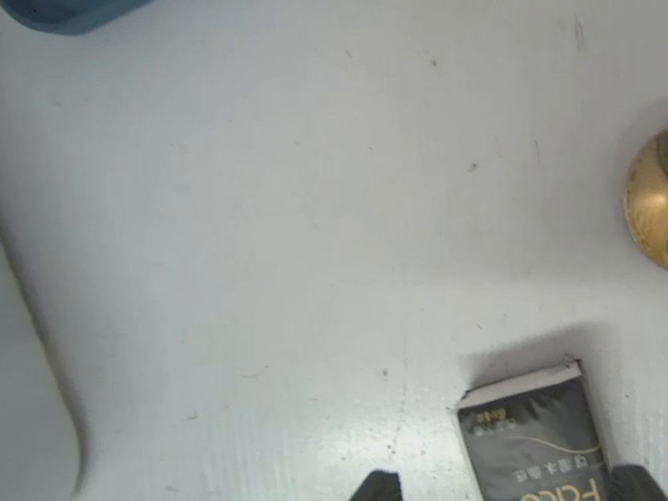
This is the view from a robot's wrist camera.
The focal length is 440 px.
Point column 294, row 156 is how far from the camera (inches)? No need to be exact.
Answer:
Around 7 in.
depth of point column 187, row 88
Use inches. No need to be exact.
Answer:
Roughly 8 in.
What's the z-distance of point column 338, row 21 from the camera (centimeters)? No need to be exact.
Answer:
17 cm, roughly.
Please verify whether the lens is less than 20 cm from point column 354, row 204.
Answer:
yes
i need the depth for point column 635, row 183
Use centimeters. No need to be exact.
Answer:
It's 12 cm away.
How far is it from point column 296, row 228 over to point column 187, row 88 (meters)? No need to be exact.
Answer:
The distance is about 0.07 m.
